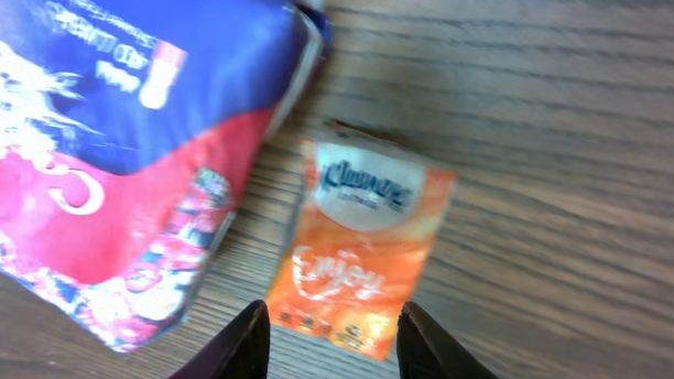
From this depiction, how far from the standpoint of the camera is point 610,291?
0.136 meters

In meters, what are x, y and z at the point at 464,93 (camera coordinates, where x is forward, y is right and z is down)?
(0.128, 0.046, -0.035)

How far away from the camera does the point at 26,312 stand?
19.3cm

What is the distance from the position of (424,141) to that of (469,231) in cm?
4.0

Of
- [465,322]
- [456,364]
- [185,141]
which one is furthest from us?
[465,322]

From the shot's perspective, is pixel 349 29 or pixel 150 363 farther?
pixel 150 363

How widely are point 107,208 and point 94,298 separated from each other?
0.031m

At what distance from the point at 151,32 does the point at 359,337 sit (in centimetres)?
11.2

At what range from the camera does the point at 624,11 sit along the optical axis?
0.115 m

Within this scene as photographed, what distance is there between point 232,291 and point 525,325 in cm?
12.7

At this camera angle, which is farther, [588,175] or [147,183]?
[588,175]

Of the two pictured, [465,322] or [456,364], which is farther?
[465,322]

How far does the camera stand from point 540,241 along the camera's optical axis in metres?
0.136

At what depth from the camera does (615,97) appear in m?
0.121

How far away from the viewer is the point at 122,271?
10.3 cm

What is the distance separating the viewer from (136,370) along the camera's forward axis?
0.189 m

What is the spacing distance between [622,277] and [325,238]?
113mm

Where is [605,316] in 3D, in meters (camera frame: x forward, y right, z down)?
(0.138, 0.104, 0.049)

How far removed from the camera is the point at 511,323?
14.6cm

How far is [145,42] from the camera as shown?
0.278ft

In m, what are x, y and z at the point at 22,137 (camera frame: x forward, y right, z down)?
(0.097, -0.087, -0.015)

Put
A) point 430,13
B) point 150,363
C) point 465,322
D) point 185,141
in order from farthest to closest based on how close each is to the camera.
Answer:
1. point 150,363
2. point 465,322
3. point 430,13
4. point 185,141

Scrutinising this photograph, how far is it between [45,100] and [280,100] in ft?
0.202
